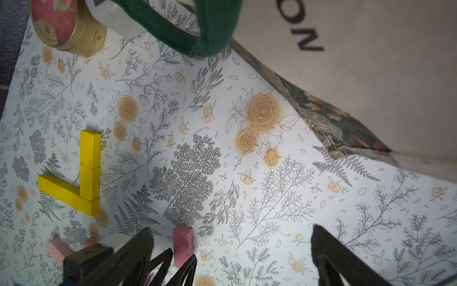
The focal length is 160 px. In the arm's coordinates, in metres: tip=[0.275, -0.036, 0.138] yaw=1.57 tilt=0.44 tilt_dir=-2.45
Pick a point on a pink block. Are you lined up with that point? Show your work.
Pink block: pixel (183, 232)
Going straight down, the gripper lands at: (259, 171)
Offset right in the image ≈ -0.116 m
Offset up in the image ≈ -0.101 m
Image right, in the arm's axes = (cos(yaw), sin(yaw)) = (cos(1.57), sin(1.57)) = (0.001, 1.000)
Image up, in the arm's axes = (-sin(yaw), cos(yaw)) = (-1.000, 0.001)
Move = offset right * image right + offset up * image up = -0.116 * (0.001, 1.000) + (-0.101) * (-1.000, 0.001) = (0.101, -0.116) m
New position = tip + move = (0.275, -0.036) + (0.101, -0.116) = (0.376, -0.152) m
Length of the move = sqrt(0.101^2 + (-0.116)^2) = 0.154 m
Lined up (within 0.02 m)? 0.154 >= 0.02, so no
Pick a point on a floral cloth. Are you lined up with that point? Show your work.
Floral cloth: pixel (216, 161)
Going straight down, the gripper lands at: (259, 171)
Offset right in the image ≈ -0.063 m
Offset up in the image ≈ 0.009 m
Image right, in the arm's axes = (cos(yaw), sin(yaw)) = (cos(1.57), sin(1.57)) = (0.001, 1.000)
Image up, in the arm's axes = (-sin(yaw), cos(yaw)) = (-1.000, 0.001)
Move = offset right * image right + offset up * image up = -0.063 * (0.001, 1.000) + 0.009 * (-1.000, 0.001) = (-0.009, -0.063) m
New position = tip + move = (0.275, -0.036) + (-0.009, -0.063) = (0.266, -0.099) m
Length of the move = sqrt((-0.009)^2 + (-0.063)^2) = 0.064 m
Lined up (within 0.02 m)? 0.064 >= 0.02, so no
